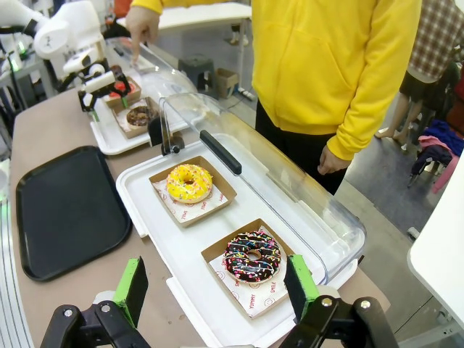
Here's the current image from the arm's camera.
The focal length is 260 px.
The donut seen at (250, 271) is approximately 9.1 cm in width.
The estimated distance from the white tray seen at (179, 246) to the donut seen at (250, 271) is 14.1 cm.
